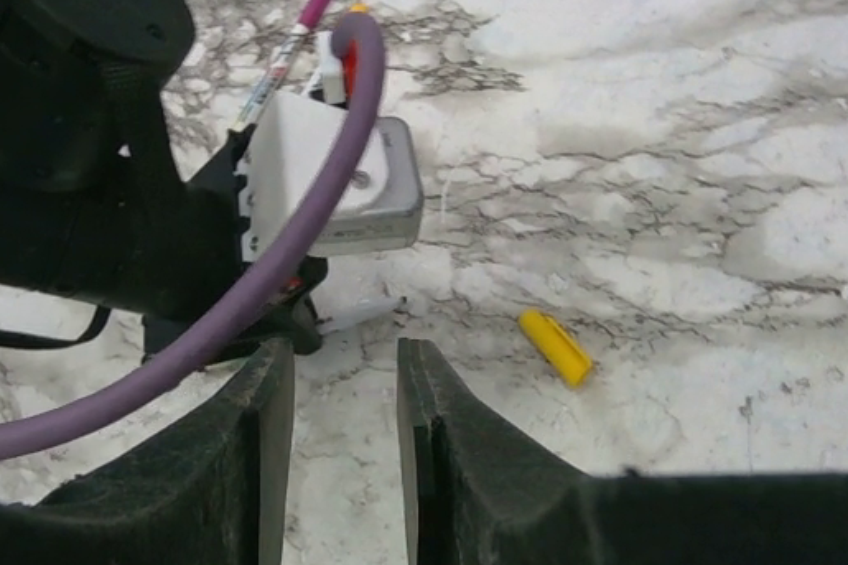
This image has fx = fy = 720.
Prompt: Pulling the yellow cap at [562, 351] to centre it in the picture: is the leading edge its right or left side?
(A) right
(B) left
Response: B

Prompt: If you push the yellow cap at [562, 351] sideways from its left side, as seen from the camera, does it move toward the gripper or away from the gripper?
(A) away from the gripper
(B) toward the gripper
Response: A

